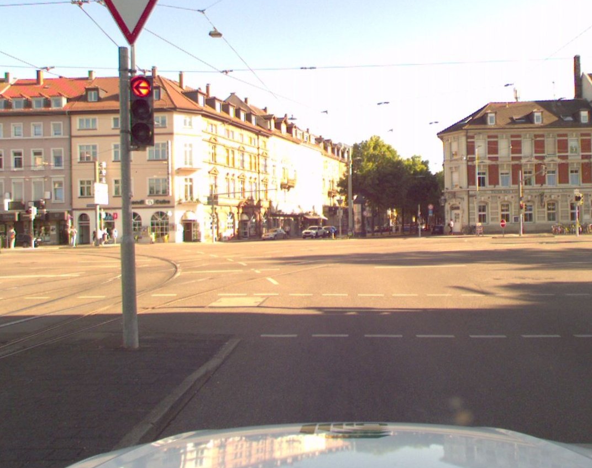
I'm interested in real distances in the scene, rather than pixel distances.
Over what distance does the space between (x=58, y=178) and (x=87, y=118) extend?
706cm

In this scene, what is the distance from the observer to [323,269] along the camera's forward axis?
15979 mm

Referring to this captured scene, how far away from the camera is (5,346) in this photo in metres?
6.81

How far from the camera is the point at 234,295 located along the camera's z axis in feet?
35.4

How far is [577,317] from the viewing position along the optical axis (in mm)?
7941

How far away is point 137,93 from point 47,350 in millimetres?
3112

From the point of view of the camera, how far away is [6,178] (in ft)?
200

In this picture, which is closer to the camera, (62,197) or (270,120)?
(62,197)

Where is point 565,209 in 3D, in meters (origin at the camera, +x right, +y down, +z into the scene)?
(28.94, -2.55, 55.13)

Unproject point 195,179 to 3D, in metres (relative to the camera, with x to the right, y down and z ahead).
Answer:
(-10.73, -6.02, 60.08)

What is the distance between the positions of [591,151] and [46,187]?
2322 inches

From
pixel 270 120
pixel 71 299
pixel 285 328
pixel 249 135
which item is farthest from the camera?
pixel 270 120

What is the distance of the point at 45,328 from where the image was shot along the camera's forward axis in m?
7.80

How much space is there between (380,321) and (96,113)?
58.2 m

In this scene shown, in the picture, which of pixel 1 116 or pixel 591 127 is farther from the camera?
pixel 1 116

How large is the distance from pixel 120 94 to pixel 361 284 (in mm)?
7467

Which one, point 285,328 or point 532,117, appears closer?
point 285,328

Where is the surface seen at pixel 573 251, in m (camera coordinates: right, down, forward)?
(11.62, 0.70, 21.48)

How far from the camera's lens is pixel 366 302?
9700mm

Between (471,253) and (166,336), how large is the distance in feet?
56.8

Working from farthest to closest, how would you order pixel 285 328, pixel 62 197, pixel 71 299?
1. pixel 62 197
2. pixel 71 299
3. pixel 285 328

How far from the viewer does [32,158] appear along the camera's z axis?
6086 centimetres

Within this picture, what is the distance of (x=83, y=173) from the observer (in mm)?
60091
